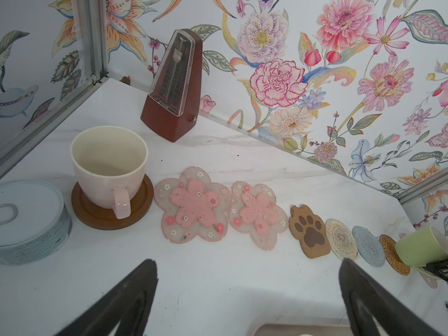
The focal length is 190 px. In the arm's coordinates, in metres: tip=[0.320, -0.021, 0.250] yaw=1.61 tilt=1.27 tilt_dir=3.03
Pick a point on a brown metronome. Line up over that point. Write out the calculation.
Brown metronome: pixel (173, 86)
Where the gripper would land: (168, 327)
Error right in the picture ~ -0.098 m, ignoring height (the point only appears right of the landing spot because of the viewpoint)
Error up in the picture ~ 0.337 m
Picture right, in the arm's axes = (cos(yaw), sin(yaw)) = (cos(1.61), sin(1.61)) = (-0.039, 0.999)
Picture up, in the arm's axes = (-sin(yaw), cos(yaw)) = (-0.999, -0.039)
Move = error right * picture right + error up * picture up = -0.098 * (-0.039, 0.999) + 0.337 * (-0.999, -0.039) = (-0.333, -0.111) m
New position = tip + move = (0.320, -0.021) + (-0.333, -0.111) = (-0.013, -0.132) m
Length of the move = sqrt((-0.333)**2 + (-0.111)**2) = 0.351 m
Already lined up (within 0.02 m)? 0.351 >= 0.02, so no
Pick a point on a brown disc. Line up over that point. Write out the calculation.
Brown disc: pixel (98, 217)
Where the gripper would land: (168, 327)
Error right in the picture ~ -0.132 m
Error up in the picture ~ 0.112 m
Picture right, in the arm's axes = (cos(yaw), sin(yaw)) = (cos(1.61), sin(1.61)) = (-0.039, 0.999)
Picture up, in the arm's axes = (-sin(yaw), cos(yaw)) = (-0.999, -0.039)
Move = error right * picture right + error up * picture up = -0.132 * (-0.039, 0.999) + 0.112 * (-0.999, -0.039) = (-0.107, -0.136) m
New position = tip + move = (0.320, -0.021) + (-0.107, -0.136) = (0.213, -0.157) m
Length of the move = sqrt((-0.107)**2 + (-0.136)**2) = 0.173 m
Already lined up (within 0.02 m)? 0.173 >= 0.02, so no
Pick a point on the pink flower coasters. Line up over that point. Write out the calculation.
Pink flower coasters: pixel (194, 207)
Where the gripper would land: (168, 327)
Error right in the picture ~ 0.003 m
Error up in the picture ~ 0.170 m
Picture right, in the arm's axes = (cos(yaw), sin(yaw)) = (cos(1.61), sin(1.61)) = (-0.039, 0.999)
Picture up, in the arm's axes = (-sin(yaw), cos(yaw)) = (-0.999, -0.039)
Move = error right * picture right + error up * picture up = 0.003 * (-0.039, 0.999) + 0.170 * (-0.999, -0.039) = (-0.170, -0.004) m
New position = tip + move = (0.320, -0.021) + (-0.170, -0.004) = (0.150, -0.025) m
Length of the move = sqrt((-0.170)**2 + (-0.004)**2) = 0.170 m
Already lined up (within 0.02 m)? 0.170 >= 0.02, so no
